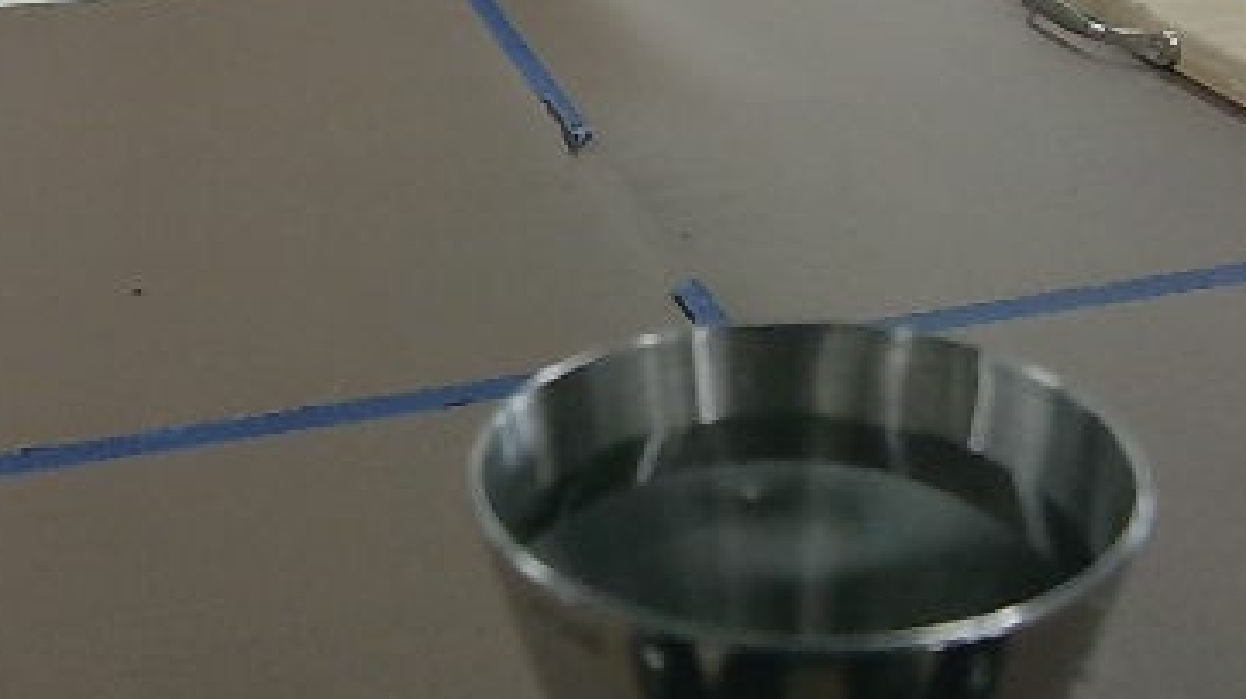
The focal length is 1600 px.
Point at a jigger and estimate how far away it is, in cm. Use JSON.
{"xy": [814, 562], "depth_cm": 19.1}
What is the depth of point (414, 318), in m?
0.426
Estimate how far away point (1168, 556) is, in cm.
32.4
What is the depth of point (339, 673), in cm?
29.3
